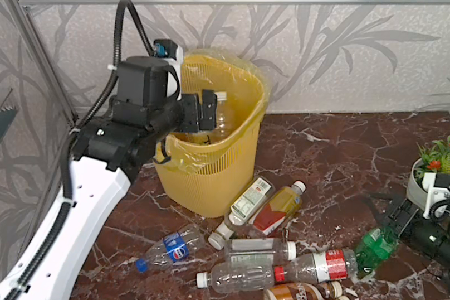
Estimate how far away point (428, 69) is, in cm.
116.3
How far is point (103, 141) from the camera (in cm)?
50.1
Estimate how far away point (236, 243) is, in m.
0.941
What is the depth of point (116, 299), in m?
0.885
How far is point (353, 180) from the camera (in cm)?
108.4
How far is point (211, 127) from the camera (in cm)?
67.9
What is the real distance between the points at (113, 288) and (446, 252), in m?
0.676
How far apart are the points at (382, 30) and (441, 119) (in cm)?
35.6
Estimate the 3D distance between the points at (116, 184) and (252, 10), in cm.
67.7
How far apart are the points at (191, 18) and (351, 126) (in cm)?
54.7
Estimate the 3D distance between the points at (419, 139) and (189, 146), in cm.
72.8
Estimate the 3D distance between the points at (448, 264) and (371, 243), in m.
0.268
